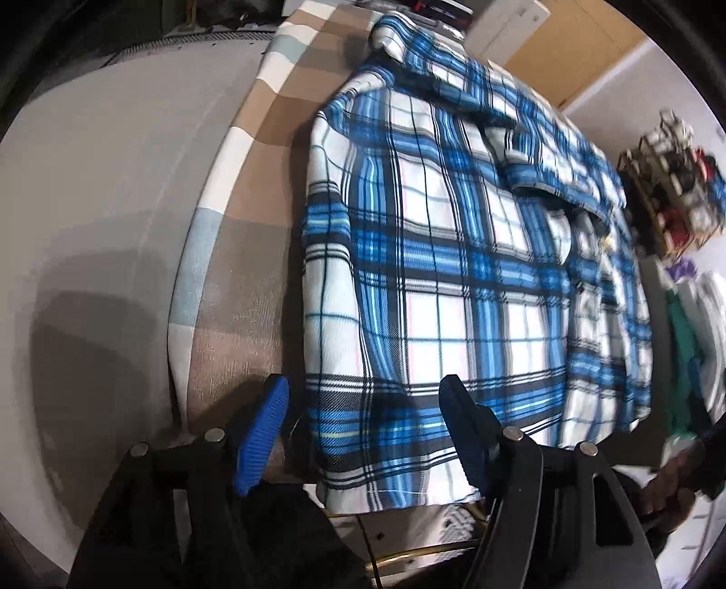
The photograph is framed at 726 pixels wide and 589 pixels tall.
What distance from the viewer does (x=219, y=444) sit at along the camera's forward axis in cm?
6.2

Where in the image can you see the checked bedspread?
(254,190)
